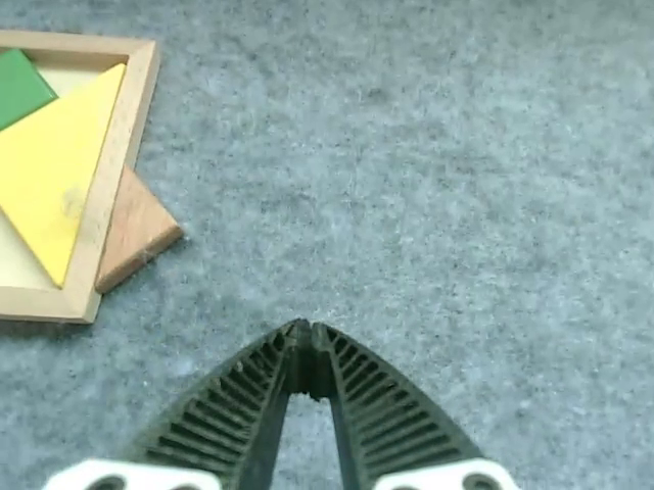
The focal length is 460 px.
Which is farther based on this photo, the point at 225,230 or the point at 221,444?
the point at 225,230

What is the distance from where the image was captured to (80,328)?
0.158 meters

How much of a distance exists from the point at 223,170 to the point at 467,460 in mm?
141

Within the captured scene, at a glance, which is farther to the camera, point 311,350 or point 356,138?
point 356,138

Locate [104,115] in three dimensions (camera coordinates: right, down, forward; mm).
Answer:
(-91, -51, 180)

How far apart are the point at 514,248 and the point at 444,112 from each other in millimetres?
66

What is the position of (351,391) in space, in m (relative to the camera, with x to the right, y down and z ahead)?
(0.003, 0.031, 0.098)

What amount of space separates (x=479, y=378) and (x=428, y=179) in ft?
0.258

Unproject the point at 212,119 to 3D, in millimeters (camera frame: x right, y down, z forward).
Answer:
(-53, -53, 193)

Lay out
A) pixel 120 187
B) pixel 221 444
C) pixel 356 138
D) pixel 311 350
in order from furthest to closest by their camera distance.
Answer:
pixel 356 138, pixel 120 187, pixel 311 350, pixel 221 444

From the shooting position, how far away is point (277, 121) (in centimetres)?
19.3

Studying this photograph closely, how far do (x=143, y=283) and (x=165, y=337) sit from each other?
22 millimetres

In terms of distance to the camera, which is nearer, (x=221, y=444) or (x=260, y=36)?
(x=221, y=444)

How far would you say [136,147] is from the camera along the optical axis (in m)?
0.182

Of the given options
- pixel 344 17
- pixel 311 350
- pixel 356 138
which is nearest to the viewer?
pixel 311 350

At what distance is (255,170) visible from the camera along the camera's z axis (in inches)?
7.25

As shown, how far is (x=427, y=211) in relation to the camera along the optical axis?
0.181 metres

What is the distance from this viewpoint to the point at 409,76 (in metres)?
0.206

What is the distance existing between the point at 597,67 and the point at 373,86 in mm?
105

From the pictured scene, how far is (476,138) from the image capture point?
0.195 metres

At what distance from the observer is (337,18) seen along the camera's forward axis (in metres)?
0.217

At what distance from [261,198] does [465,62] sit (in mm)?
113

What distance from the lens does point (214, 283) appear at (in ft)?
0.544
